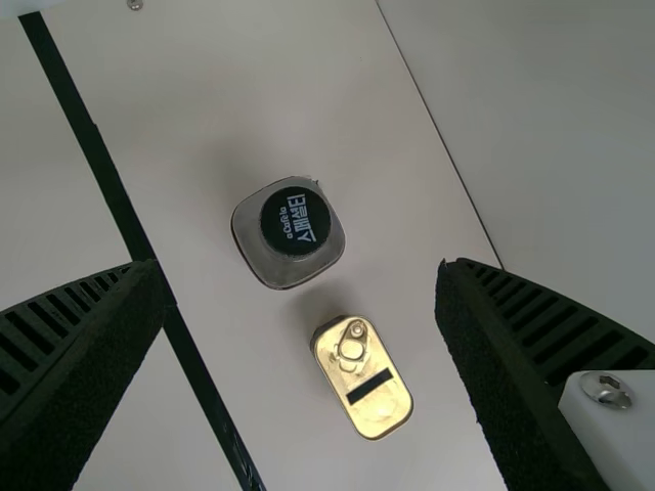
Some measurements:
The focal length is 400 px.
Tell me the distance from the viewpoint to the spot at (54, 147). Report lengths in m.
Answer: 0.351 metres
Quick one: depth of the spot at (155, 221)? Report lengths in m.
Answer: 0.360 metres
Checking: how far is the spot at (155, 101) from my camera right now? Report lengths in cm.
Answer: 36.9 centimetres
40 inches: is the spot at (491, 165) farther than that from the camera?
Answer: No
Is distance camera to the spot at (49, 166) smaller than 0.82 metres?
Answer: Yes
